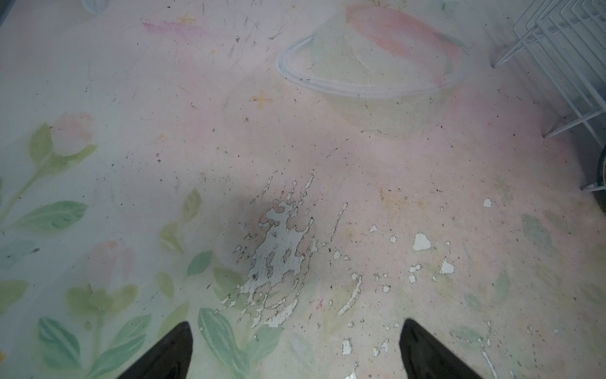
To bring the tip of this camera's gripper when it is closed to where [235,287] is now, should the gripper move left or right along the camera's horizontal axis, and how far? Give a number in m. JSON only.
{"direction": "left", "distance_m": 0.055}

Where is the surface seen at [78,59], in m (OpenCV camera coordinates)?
(-0.237, -0.153, 0.234)

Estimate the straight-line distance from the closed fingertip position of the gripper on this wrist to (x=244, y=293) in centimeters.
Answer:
11.6

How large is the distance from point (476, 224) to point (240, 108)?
0.971ft

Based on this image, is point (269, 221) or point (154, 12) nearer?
point (269, 221)

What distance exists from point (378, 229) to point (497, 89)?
263 mm

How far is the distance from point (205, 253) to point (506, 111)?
1.342 feet

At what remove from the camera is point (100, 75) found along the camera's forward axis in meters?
0.232

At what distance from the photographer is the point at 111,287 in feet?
0.615

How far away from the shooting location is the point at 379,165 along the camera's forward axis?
24.4cm

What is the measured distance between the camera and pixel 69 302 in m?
0.181

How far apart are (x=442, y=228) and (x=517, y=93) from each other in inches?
8.98

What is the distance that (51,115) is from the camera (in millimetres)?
217

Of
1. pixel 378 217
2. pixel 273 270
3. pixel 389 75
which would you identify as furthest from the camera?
pixel 389 75

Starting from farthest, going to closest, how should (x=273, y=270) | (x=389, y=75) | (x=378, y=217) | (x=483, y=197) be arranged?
1. (x=389, y=75)
2. (x=483, y=197)
3. (x=378, y=217)
4. (x=273, y=270)

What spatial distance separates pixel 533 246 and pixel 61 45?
1.875ft

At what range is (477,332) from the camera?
8.44 inches

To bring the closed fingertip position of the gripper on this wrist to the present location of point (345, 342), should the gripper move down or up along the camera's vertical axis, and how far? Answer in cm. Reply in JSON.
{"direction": "down", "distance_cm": 6.7}

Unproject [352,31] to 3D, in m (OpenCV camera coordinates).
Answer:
(0.077, -0.220, 0.285)

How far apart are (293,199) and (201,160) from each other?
10.4cm

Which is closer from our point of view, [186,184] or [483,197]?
[186,184]

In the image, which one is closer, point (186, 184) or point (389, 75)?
point (186, 184)

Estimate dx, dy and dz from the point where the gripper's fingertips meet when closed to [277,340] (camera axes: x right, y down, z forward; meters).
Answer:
(-0.015, 0.061, 0.098)

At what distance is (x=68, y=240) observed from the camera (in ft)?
0.631

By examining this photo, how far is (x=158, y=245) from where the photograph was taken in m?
0.199

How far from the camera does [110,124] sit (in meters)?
0.221

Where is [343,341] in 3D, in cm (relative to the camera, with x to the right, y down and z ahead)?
(4.5, 11.7, 19.8)
